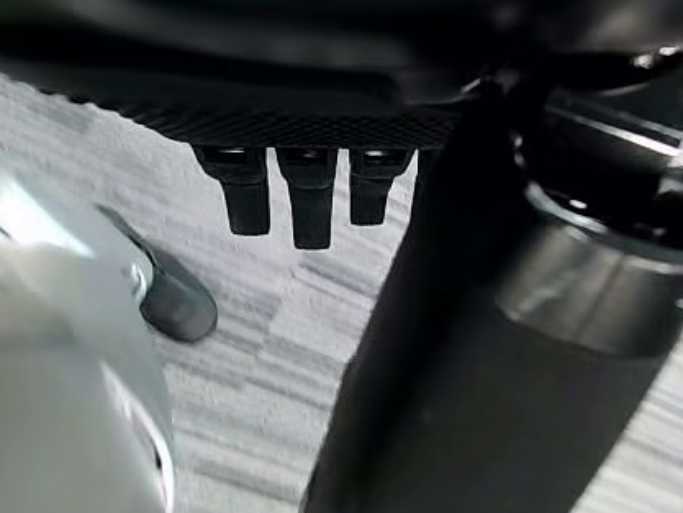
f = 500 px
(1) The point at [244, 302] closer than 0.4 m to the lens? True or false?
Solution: false
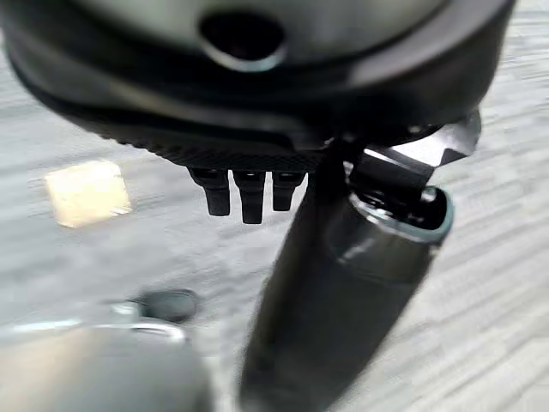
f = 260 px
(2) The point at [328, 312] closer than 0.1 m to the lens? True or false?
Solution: true
